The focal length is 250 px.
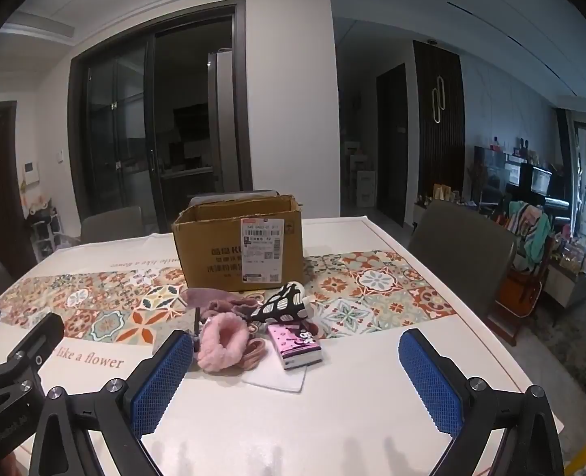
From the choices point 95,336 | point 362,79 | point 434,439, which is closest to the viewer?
point 434,439

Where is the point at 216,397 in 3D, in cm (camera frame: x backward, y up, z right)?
(-24.4, -18.9, -9.3)

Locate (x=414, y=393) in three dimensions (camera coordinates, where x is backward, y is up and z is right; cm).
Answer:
(-23.2, -18.3, 14.7)

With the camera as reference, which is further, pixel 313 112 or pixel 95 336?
pixel 313 112

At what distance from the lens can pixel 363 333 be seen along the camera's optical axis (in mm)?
342

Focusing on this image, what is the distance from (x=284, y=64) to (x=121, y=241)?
138.6 cm

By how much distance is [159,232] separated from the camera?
1768 mm

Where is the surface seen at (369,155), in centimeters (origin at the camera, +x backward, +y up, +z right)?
(-362.2, 129.1, 117.9)

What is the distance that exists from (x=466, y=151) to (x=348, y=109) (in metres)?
2.128

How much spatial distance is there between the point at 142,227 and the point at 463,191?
3.116 m

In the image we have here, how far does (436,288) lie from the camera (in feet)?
1.412

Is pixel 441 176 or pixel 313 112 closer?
pixel 313 112

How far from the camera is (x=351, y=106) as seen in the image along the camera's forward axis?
3723mm

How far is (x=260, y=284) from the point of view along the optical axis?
0.464 m

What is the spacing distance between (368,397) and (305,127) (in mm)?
1551

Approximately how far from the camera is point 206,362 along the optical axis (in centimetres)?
26.7

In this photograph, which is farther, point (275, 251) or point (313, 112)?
point (313, 112)

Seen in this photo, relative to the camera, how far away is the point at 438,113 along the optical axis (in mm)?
2105

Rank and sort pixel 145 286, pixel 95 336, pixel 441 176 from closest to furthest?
1. pixel 95 336
2. pixel 145 286
3. pixel 441 176

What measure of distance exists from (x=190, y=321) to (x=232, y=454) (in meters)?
0.198

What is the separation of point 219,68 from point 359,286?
5.961 ft

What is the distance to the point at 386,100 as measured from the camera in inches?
114.42

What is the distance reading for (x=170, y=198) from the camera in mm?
3436
